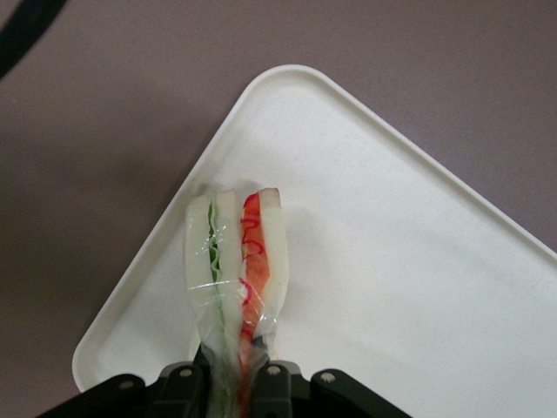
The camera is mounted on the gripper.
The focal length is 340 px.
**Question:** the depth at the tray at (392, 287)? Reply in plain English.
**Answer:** The depth of the tray at (392, 287) is 23.1 centimetres.

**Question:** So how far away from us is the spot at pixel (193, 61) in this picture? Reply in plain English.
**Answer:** The spot at pixel (193, 61) has a depth from the camera of 21.1 centimetres.

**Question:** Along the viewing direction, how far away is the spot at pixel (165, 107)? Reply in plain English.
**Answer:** The spot at pixel (165, 107) is at a depth of 21.5 centimetres.

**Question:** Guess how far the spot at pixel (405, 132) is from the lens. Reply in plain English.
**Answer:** The spot at pixel (405, 132) has a depth from the camera of 21.7 centimetres.

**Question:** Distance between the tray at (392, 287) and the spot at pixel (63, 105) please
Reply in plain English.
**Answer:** Between the tray at (392, 287) and the spot at pixel (63, 105), the distance is 24.7 centimetres.

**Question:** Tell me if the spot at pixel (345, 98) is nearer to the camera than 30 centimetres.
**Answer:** Yes.

